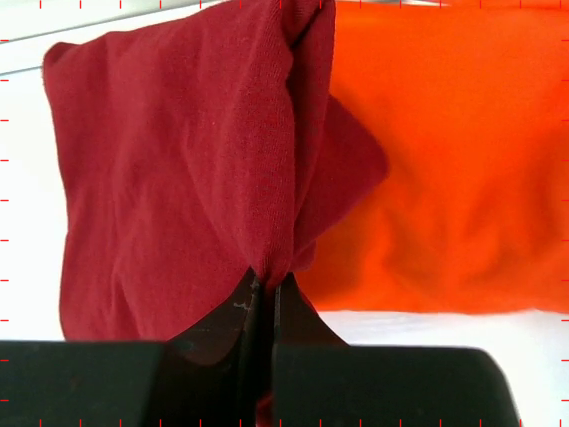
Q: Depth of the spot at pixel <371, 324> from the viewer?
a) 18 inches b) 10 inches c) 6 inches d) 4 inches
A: b)
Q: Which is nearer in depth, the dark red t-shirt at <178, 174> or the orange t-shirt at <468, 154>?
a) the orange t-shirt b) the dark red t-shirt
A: b)
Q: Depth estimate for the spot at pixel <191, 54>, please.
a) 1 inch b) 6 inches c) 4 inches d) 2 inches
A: b)
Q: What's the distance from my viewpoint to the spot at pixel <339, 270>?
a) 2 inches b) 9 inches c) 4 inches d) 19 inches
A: b)
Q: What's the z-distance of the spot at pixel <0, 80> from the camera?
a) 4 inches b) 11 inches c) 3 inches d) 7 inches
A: b)
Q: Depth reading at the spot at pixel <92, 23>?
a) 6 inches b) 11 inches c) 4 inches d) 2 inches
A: b)
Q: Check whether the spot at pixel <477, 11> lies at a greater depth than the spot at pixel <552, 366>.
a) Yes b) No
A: b)
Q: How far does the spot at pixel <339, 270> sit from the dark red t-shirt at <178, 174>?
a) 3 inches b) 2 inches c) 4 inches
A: c)
